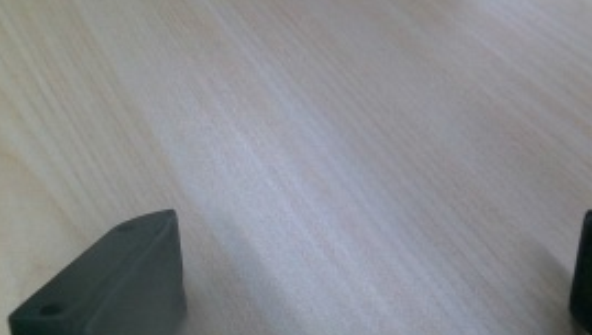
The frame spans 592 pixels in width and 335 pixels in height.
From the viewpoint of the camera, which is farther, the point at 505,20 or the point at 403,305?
the point at 505,20

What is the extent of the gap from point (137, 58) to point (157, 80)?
0.036ft

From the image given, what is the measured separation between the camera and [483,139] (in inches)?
4.73

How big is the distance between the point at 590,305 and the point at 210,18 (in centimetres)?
12.7

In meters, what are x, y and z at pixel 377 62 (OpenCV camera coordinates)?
(0.023, -0.029, 0.137)

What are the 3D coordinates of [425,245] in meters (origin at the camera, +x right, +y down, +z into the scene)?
(0.030, 0.018, 0.106)

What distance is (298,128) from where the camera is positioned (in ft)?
0.416

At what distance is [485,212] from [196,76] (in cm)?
8.6

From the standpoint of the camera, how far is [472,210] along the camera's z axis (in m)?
0.110

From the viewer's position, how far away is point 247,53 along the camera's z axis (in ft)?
0.469

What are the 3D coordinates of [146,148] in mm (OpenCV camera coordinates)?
(-38, -4, 127)

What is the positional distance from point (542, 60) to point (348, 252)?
8.1cm

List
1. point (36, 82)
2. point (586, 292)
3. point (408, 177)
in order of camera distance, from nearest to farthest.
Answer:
point (586, 292) < point (408, 177) < point (36, 82)

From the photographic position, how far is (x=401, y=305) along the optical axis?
99mm

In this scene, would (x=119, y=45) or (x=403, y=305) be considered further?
(x=119, y=45)

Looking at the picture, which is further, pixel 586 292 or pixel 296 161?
pixel 296 161

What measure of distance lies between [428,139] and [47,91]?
0.105 m

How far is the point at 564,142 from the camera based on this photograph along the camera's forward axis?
0.118 metres

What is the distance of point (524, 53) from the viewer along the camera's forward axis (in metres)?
0.135

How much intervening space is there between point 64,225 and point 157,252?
1.82 inches

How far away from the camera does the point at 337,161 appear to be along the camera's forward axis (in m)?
0.120

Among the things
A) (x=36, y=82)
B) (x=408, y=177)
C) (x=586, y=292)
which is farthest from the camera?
(x=36, y=82)

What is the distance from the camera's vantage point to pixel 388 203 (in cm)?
11.2
